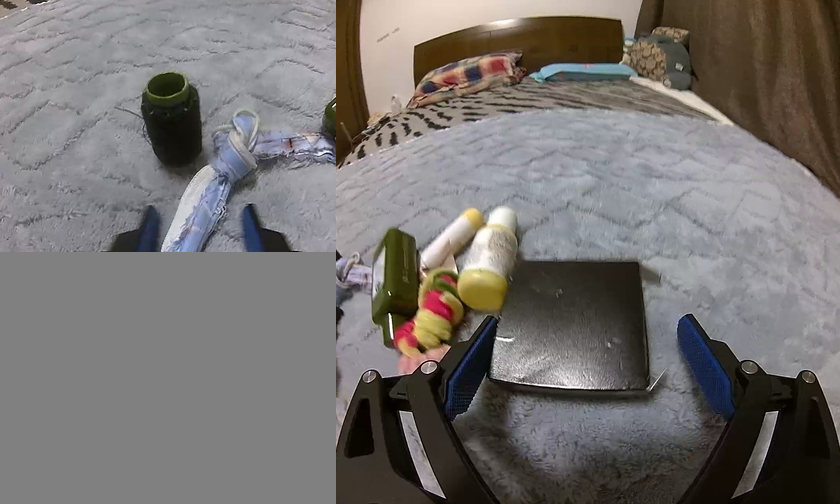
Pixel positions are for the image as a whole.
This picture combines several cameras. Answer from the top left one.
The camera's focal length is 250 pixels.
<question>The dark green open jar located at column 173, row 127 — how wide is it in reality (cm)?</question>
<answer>approximately 2.6 cm</answer>
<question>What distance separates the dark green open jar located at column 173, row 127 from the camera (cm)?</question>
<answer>approximately 11.1 cm</answer>
